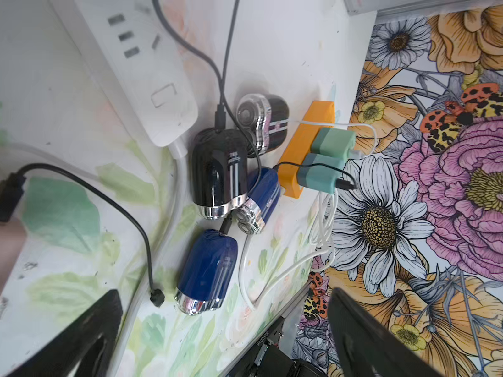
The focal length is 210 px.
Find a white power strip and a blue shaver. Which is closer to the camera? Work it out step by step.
White power strip: at (141, 65), depth ~ 10.8 cm
Blue shaver: at (209, 271), depth ~ 19.0 cm
Depths: 10.8 < 19.0
Closer to the camera: white power strip
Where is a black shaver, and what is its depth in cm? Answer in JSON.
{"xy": [218, 173], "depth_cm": 17.0}
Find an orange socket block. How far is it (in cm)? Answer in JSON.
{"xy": [303, 144], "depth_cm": 30.4}
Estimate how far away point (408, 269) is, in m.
0.53
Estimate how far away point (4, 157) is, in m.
0.10
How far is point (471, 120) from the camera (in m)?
0.47
